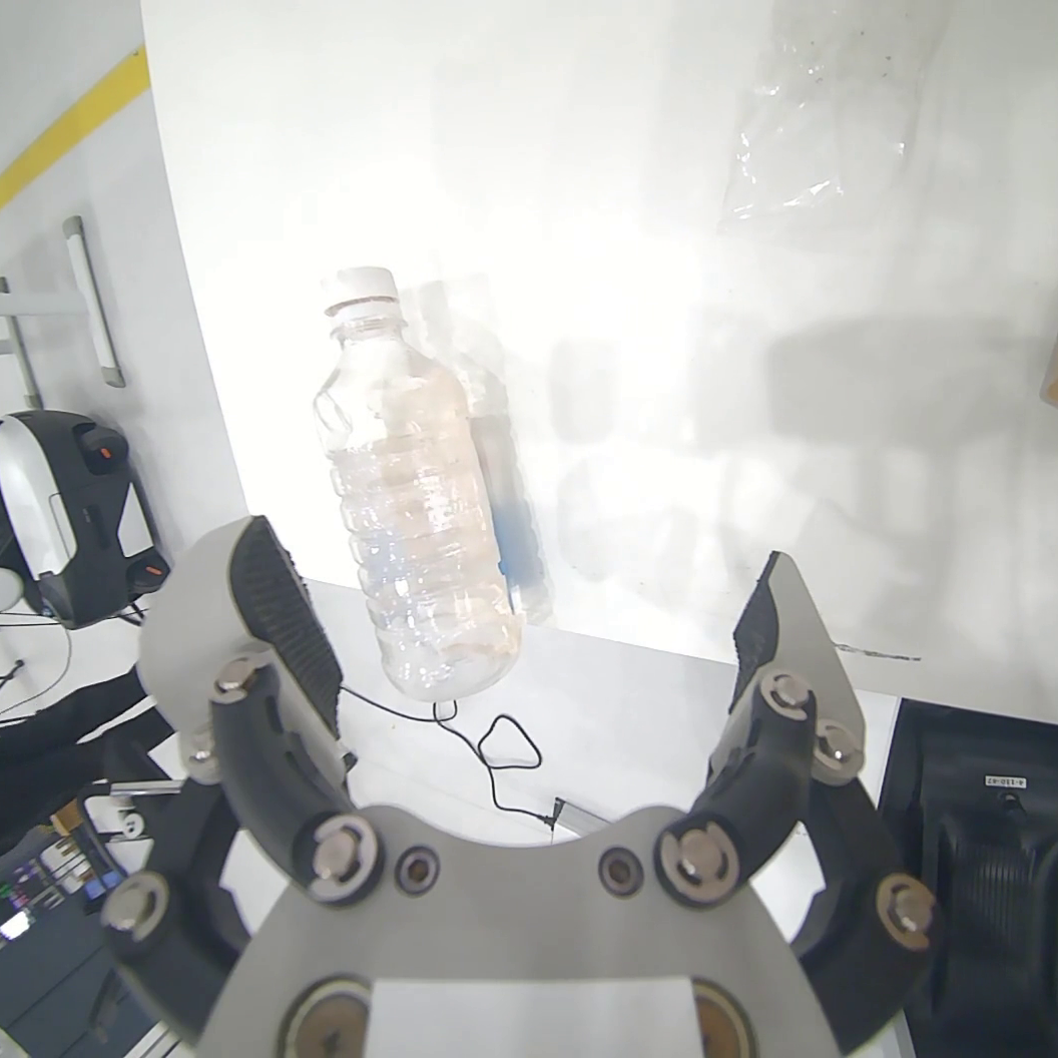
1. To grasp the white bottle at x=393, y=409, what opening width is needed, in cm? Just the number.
5.9
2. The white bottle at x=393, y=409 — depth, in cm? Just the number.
18.7
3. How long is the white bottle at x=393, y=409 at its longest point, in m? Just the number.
0.180
